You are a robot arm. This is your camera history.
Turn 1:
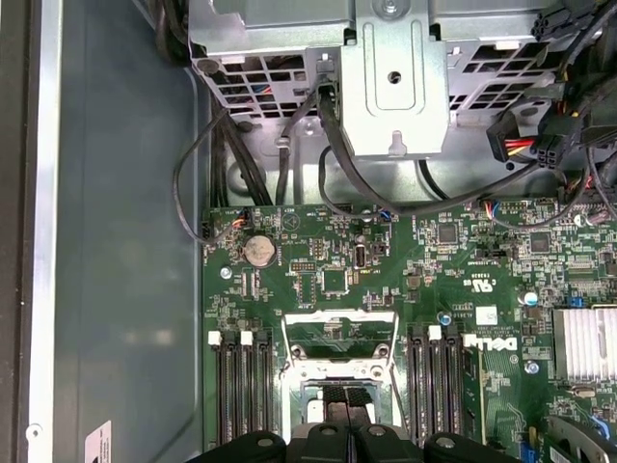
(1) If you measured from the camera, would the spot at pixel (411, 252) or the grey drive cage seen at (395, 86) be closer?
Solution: The grey drive cage seen at (395, 86)
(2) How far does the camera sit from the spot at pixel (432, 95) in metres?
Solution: 0.172 metres
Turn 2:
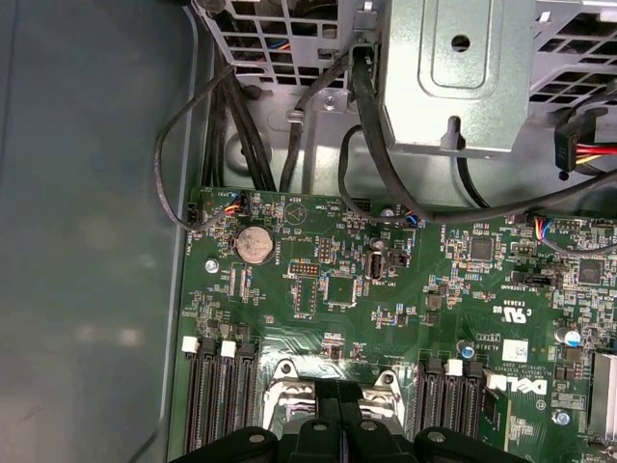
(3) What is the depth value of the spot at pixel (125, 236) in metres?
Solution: 0.158 metres
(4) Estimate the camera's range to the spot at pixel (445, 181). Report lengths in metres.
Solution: 0.220 metres
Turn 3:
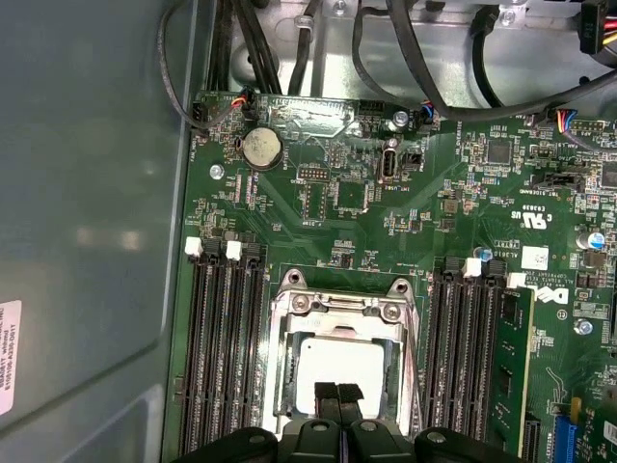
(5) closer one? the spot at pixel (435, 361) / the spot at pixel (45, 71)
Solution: The spot at pixel (45, 71)
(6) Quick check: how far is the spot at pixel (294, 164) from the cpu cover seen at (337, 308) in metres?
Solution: 0.078 metres
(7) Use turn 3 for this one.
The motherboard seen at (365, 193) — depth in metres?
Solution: 0.200 metres
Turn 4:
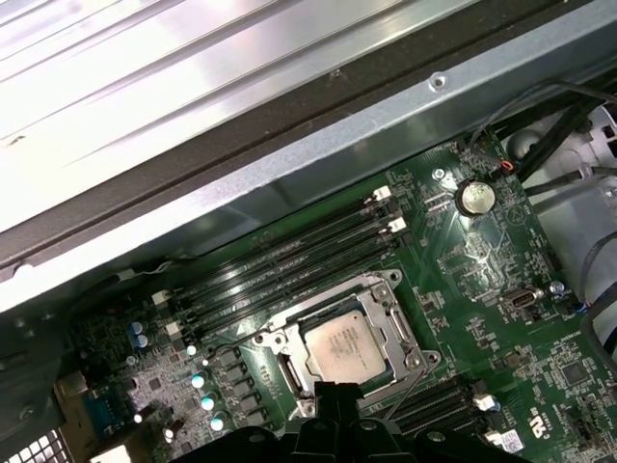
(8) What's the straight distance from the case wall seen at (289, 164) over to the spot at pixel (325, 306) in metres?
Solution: 0.156 metres
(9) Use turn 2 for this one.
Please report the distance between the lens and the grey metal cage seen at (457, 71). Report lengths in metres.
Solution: 0.127 metres
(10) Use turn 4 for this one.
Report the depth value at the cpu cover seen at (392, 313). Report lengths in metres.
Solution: 0.232 metres
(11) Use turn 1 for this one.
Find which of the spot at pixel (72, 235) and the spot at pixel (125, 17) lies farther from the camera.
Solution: The spot at pixel (125, 17)
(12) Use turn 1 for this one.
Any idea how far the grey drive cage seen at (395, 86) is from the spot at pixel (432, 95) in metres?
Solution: 0.017 metres
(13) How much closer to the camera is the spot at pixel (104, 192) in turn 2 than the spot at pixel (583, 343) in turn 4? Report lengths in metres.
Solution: 0.093 metres
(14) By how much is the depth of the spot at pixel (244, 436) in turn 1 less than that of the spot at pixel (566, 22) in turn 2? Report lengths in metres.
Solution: 0.037 metres
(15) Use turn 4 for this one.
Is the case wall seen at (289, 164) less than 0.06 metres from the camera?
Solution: No
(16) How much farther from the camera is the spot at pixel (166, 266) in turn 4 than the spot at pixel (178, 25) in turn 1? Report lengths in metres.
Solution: 0.045 metres
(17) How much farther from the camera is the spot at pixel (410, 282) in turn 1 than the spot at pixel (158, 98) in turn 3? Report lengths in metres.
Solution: 0.073 metres
